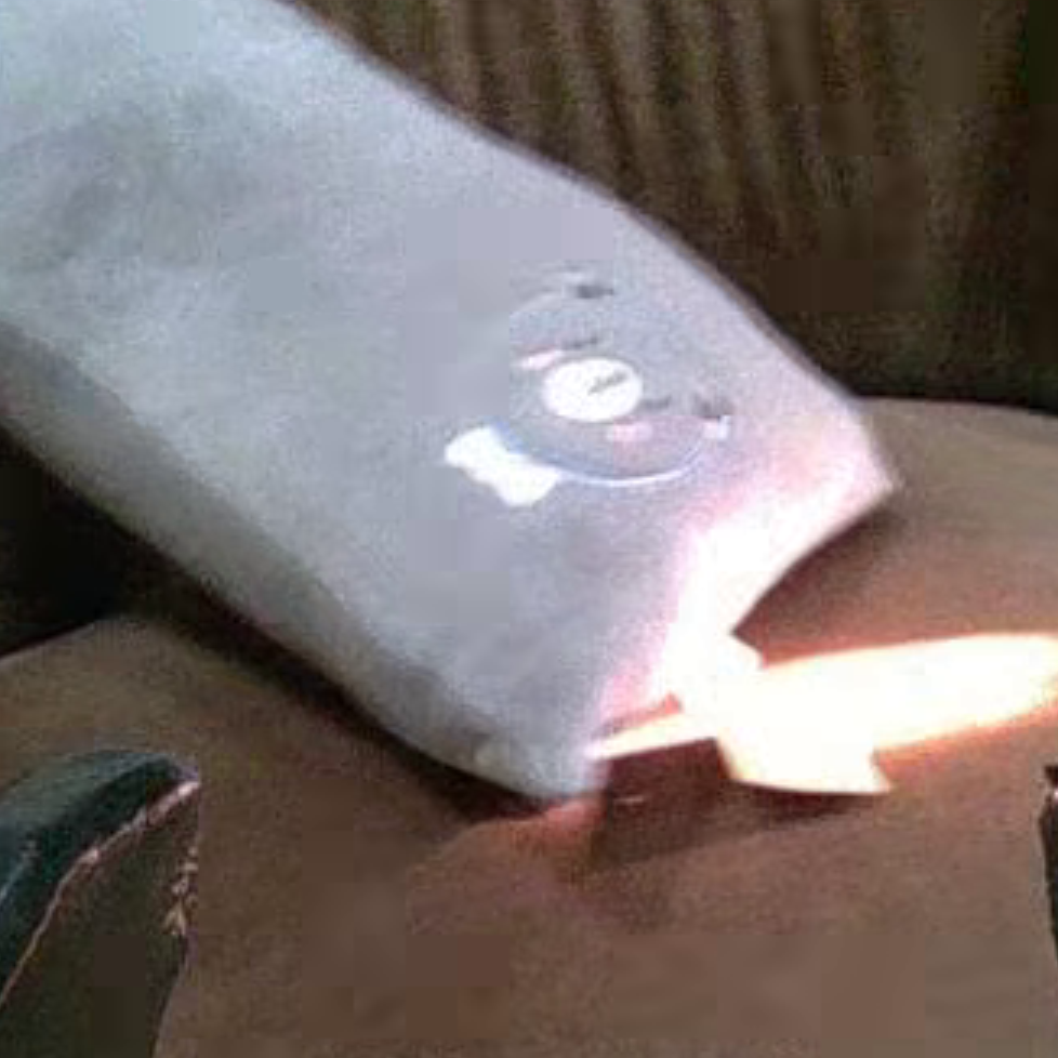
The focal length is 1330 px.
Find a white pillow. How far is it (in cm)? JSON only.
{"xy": [222, 319], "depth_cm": 40.8}
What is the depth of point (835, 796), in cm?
41.6
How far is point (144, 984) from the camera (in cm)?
9.2
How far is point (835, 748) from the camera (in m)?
0.424
